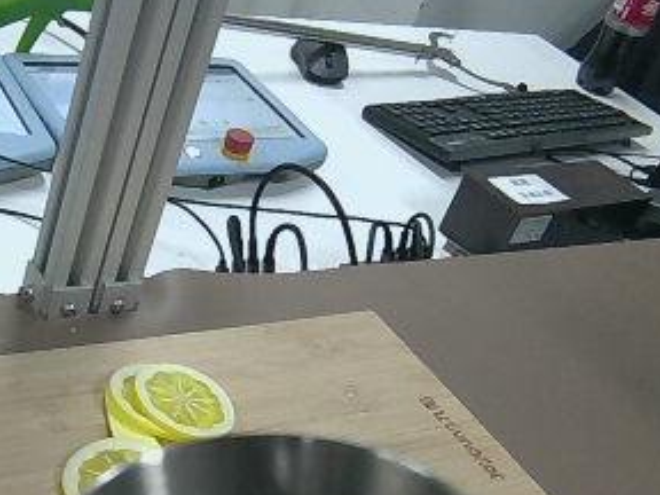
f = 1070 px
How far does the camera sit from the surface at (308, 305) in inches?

28.4

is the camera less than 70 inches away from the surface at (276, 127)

Yes

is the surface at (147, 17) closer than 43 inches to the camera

Yes

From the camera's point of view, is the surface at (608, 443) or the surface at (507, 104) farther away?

surface at (507, 104)

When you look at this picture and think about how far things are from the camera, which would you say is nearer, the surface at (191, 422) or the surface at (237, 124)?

surface at (191, 422)

